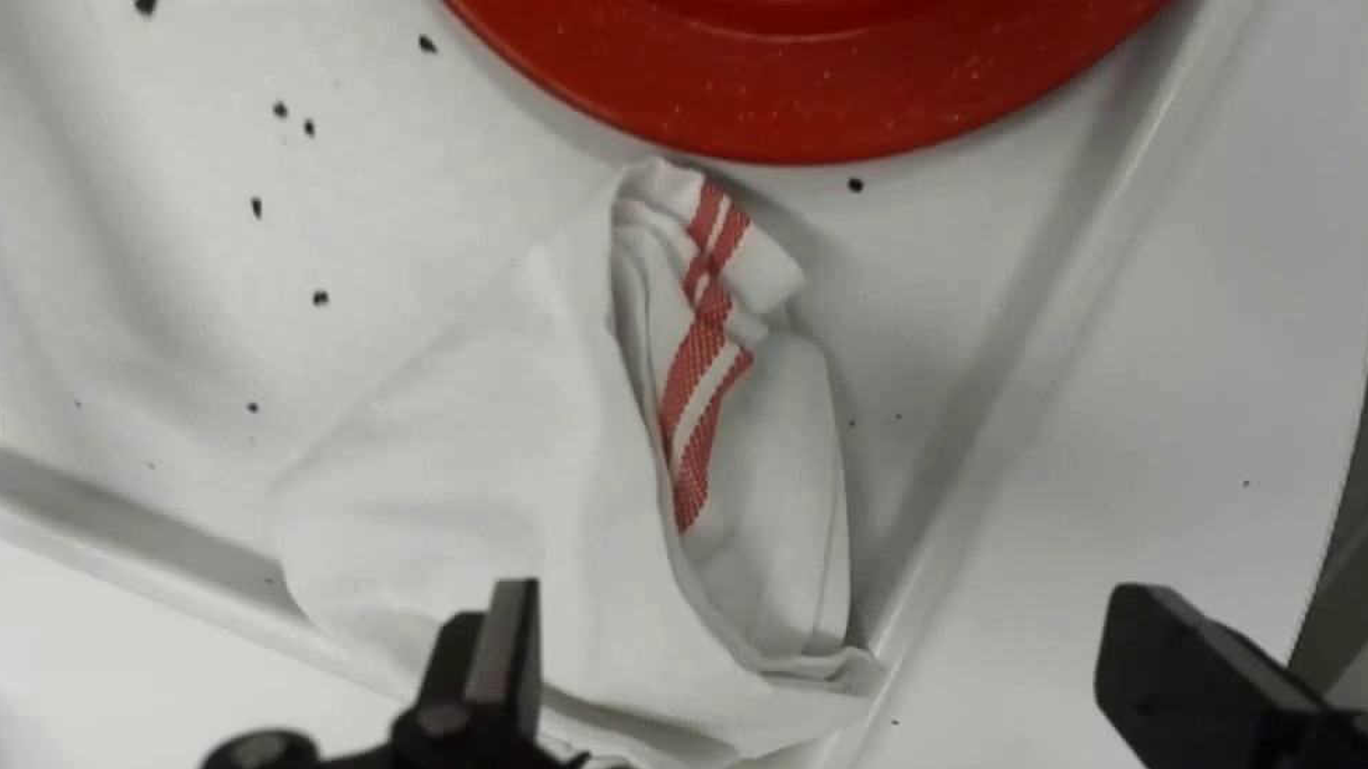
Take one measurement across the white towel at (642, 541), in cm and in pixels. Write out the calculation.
Physical size ≈ 16.1 cm
Opposite edges: (451, 327), (817, 737)
Size in pixels = √((817 - 451)² + (737 - 327)²) = 550 px
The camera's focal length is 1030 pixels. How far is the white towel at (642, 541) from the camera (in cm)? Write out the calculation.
Distance from the camera = focal length · physical size / size in pixels = 1030 · 16.1 / 550 = 30.2 cm
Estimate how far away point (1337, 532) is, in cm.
107.4
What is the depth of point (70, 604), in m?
0.34
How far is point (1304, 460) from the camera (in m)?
0.31
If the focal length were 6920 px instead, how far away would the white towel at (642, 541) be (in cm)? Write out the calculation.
Distance from the camera = focal length · physical size / size in pixels = 6920 · 16.1 / 550 = 202.6 cm
